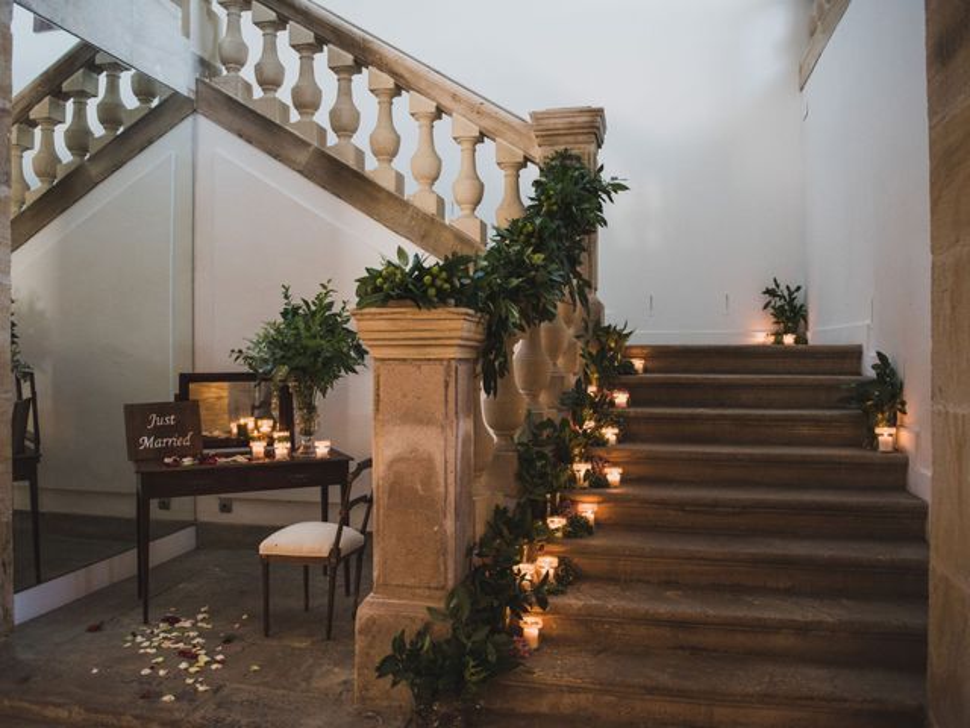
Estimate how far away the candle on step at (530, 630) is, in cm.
283.8
